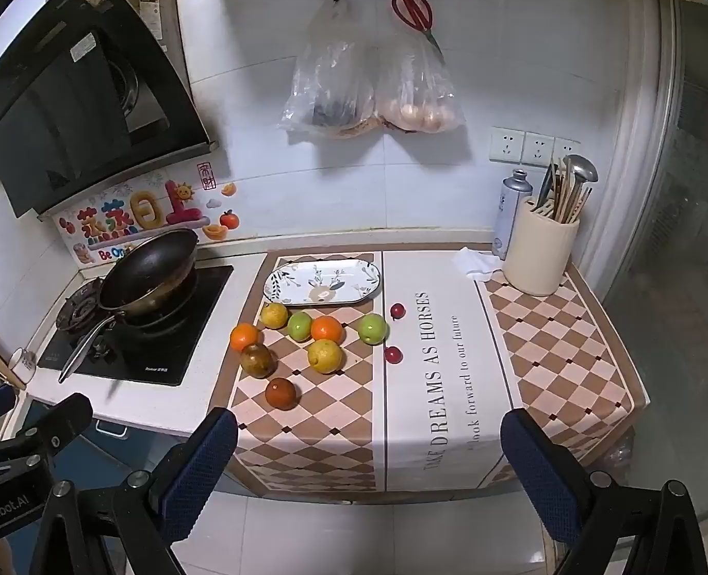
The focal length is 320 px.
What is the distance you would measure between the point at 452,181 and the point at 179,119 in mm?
671

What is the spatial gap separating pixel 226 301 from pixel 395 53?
0.68 m

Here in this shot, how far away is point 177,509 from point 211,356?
0.63m

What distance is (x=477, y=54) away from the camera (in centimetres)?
53.3

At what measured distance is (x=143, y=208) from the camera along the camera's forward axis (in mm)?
824

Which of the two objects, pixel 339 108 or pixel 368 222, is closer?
pixel 339 108

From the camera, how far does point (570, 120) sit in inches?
23.30

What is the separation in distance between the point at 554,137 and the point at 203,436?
889mm

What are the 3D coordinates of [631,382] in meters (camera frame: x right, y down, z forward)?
(0.578, 0.180, 0.457)

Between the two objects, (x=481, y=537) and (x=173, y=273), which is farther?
(x=481, y=537)

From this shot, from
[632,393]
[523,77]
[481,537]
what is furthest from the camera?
[481,537]

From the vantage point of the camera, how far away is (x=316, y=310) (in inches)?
27.71

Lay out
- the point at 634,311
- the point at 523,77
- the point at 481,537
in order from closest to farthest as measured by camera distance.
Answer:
the point at 523,77
the point at 634,311
the point at 481,537

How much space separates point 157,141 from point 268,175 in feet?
1.02

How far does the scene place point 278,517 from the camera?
0.96 metres

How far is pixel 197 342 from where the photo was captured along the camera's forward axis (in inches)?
26.21

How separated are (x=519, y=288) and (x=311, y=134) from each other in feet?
2.01

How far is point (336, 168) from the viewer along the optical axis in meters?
0.76

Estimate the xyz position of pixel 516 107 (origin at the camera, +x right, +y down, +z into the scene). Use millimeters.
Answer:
(374, -441, 603)

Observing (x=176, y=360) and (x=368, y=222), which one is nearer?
(x=176, y=360)

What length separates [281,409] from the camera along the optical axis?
0.52 m

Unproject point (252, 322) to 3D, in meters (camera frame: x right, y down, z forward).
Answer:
(-0.229, 0.075, 0.696)

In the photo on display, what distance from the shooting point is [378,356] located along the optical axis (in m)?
0.59
